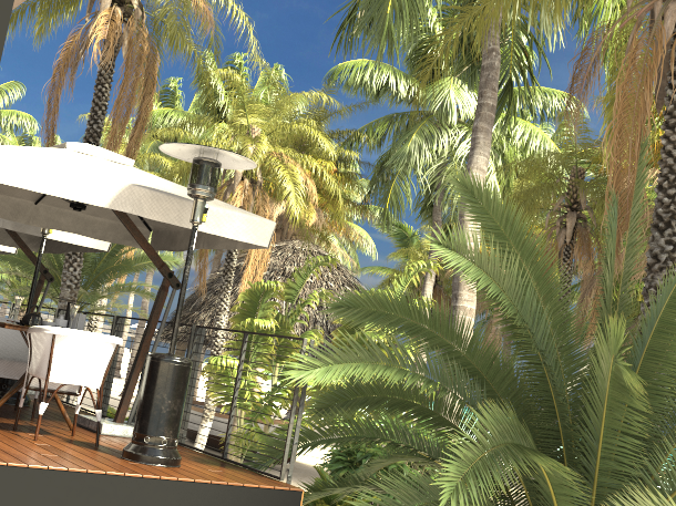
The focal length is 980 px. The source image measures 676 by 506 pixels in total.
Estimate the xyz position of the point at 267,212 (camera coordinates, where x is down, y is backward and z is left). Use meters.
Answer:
(-1.01, -24.17, 1.74)

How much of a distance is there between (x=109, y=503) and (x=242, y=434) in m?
9.45

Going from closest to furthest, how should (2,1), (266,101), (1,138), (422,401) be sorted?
(2,1) → (422,401) → (266,101) → (1,138)

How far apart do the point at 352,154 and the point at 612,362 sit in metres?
27.7

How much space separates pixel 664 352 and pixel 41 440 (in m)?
4.40

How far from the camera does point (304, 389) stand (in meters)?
6.90

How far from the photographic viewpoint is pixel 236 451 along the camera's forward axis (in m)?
16.2

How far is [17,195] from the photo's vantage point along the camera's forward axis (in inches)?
350

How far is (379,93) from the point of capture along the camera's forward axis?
108 ft

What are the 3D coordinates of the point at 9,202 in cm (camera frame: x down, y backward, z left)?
(-47, -892, 300)

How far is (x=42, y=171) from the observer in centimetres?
669

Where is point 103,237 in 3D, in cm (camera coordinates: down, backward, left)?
(-15, -942, 226)

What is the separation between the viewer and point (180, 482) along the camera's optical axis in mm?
6080

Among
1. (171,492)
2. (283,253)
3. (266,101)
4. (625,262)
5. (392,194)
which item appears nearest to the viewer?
(171,492)

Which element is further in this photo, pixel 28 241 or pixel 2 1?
pixel 28 241

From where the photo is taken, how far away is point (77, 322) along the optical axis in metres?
7.89

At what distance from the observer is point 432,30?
31.6 metres

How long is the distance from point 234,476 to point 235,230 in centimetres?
190

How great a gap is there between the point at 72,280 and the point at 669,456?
16.6 metres

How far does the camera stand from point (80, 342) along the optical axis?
6865 millimetres

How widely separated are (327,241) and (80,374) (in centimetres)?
3019

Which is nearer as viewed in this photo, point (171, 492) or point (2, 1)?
point (2, 1)

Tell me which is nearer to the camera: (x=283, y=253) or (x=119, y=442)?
(x=119, y=442)
